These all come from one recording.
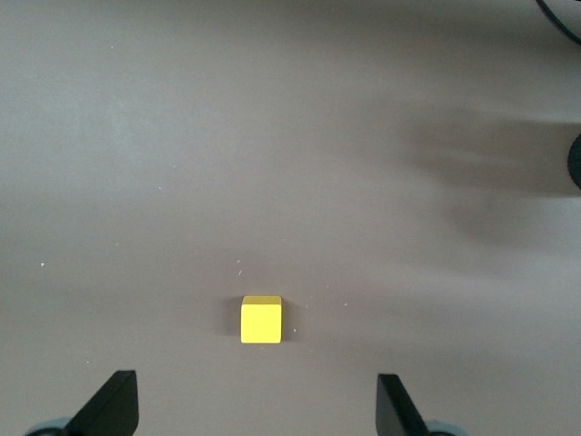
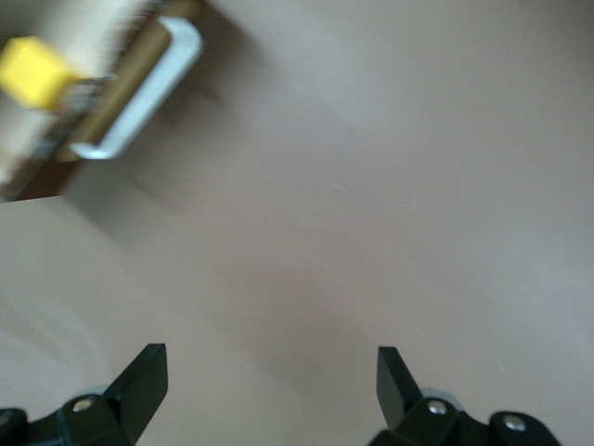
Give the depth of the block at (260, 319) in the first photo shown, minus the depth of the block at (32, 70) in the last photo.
6.0 in
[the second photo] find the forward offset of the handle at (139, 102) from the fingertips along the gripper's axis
approx. 8.8 in
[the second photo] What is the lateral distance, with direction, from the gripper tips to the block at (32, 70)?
left: 9.8 in
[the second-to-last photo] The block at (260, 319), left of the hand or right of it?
left
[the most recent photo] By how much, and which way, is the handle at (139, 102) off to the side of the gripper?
left: 5.9 in
